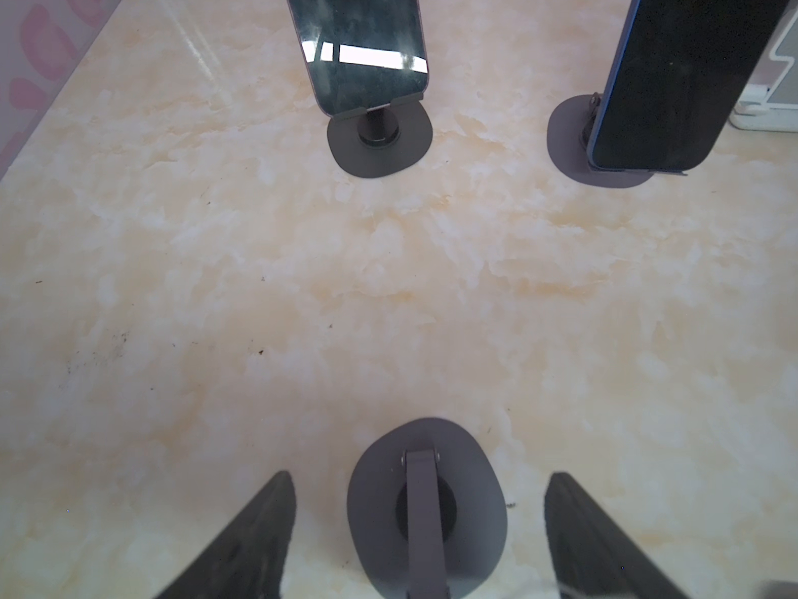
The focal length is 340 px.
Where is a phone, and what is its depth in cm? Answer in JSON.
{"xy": [692, 39], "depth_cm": 17.1}
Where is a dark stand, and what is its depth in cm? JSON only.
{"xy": [378, 140], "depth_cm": 26.4}
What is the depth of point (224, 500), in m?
0.193
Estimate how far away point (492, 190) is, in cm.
25.1
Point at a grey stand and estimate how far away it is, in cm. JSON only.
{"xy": [426, 503], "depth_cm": 16.2}
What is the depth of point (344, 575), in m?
0.178
